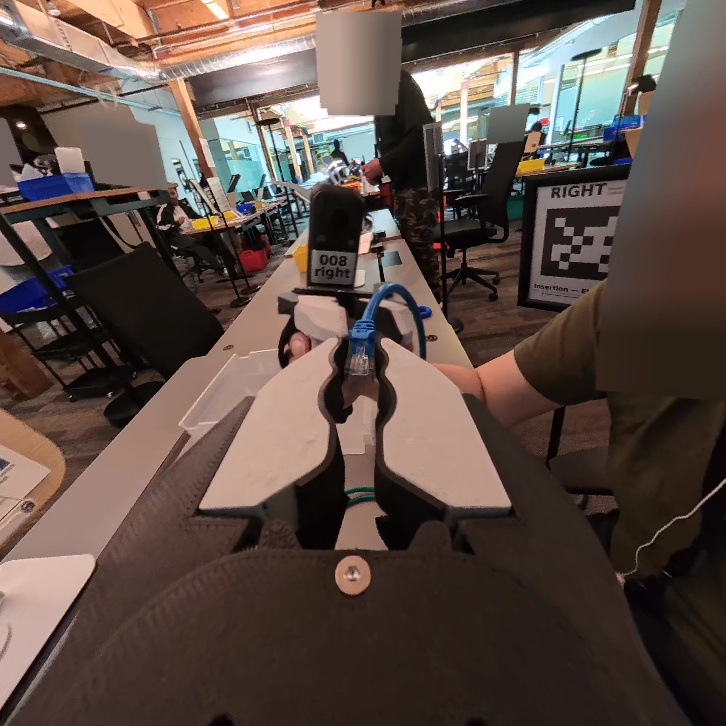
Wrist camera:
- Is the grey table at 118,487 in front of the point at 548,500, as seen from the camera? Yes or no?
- no
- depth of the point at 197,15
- Maybe 444.5 cm.
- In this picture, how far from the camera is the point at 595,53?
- That's 451.8 cm.
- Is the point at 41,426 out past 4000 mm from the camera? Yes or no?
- no
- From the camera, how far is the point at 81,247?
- I'd estimate 241.8 cm.
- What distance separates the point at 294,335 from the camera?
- Depth: 23.1 cm.
